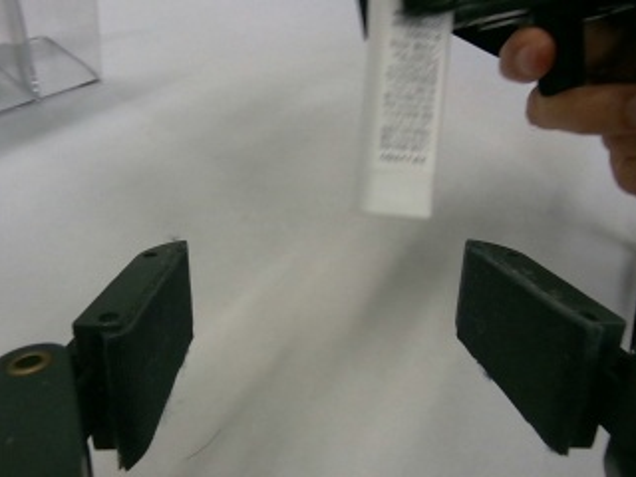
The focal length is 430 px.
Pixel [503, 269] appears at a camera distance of 8.8 cm.
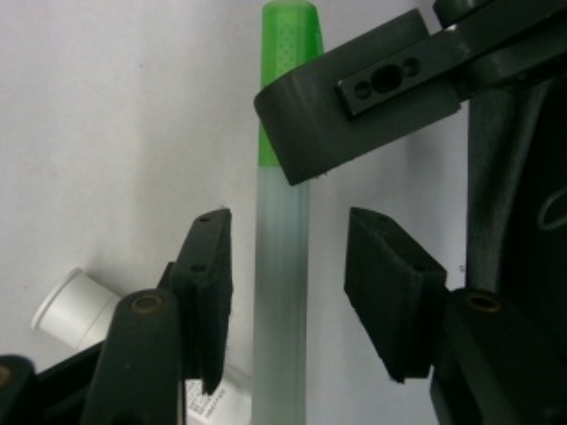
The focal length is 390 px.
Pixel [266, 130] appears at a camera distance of 9.2 cm.
